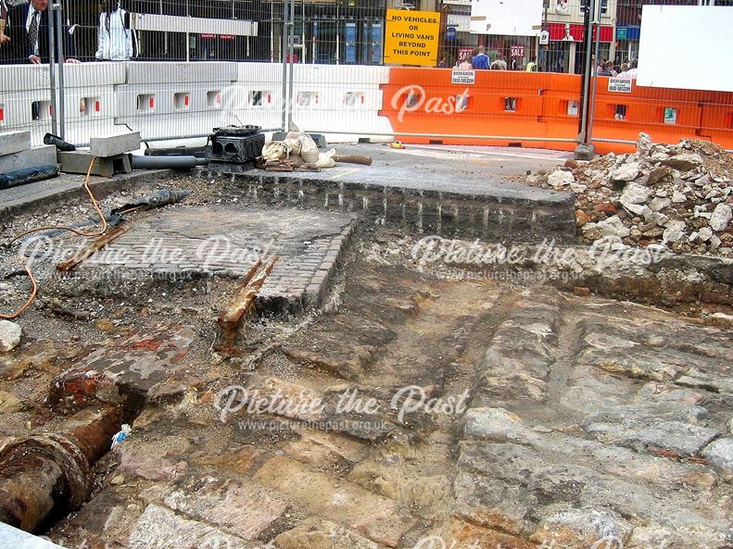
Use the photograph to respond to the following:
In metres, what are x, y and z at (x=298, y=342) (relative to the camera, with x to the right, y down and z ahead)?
(-0.49, 0.49, 6.10)

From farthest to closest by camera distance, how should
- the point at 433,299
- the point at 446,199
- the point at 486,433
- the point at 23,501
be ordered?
the point at 446,199 → the point at 433,299 → the point at 486,433 → the point at 23,501

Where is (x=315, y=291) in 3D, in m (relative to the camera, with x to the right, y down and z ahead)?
(-0.39, 0.13, 6.53)

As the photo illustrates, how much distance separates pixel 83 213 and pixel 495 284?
430cm

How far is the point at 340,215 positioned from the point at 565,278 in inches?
95.8

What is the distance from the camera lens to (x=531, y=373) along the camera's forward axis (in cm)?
602

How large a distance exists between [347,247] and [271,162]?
2.74 meters

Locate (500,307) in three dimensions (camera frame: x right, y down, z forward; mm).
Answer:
(1232, 305, 7836)

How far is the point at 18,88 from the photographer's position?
9.72 metres

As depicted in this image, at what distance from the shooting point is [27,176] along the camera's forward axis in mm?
9105

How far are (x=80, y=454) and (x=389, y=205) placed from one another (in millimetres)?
5522

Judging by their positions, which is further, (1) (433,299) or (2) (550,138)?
(2) (550,138)

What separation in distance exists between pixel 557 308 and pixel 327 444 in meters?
3.39

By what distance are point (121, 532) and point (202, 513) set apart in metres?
0.41

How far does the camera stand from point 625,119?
13.0 meters

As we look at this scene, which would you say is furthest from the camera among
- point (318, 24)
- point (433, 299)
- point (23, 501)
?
point (318, 24)

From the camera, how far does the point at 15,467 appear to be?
444cm

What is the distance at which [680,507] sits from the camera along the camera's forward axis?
441cm

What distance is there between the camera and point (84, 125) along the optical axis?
10633 millimetres

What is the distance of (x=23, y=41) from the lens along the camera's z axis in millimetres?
9778

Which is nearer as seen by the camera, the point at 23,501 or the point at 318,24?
the point at 23,501

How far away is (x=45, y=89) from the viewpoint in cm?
1008

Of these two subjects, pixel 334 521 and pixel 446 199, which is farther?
pixel 446 199
